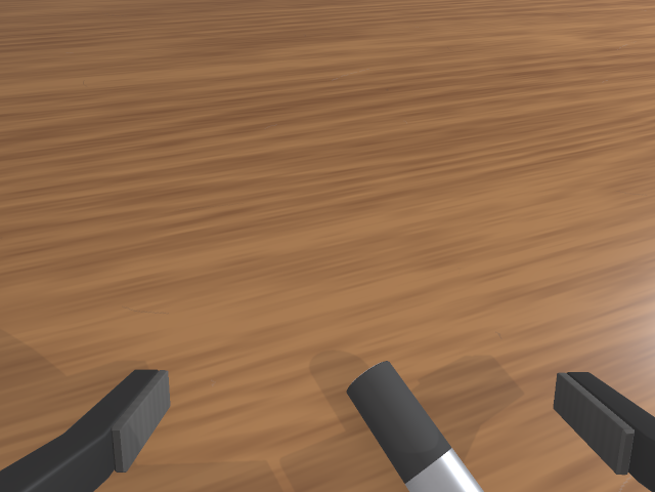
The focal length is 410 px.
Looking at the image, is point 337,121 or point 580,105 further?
point 580,105

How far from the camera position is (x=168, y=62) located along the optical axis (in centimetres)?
21.3

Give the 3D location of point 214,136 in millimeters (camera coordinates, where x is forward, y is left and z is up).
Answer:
(179, 49, 48)

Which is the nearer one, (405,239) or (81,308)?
(81,308)

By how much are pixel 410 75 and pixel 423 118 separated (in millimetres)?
40

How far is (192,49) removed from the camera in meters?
0.223

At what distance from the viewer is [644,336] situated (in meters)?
0.136

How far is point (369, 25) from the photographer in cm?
26.1

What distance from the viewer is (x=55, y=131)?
172 mm

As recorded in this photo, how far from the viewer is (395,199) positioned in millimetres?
165

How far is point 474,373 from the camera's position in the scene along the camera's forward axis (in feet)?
0.402

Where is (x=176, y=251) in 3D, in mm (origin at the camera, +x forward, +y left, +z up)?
(140, 51, -2)

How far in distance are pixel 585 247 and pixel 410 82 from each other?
122mm

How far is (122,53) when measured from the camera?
213mm

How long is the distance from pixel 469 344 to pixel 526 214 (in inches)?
2.71

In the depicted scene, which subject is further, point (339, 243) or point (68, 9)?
point (68, 9)

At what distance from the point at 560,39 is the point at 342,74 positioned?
0.163 metres

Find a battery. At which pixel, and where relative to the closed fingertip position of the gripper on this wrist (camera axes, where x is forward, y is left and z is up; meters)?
(408, 434), offset (-0.010, -0.010, -0.007)
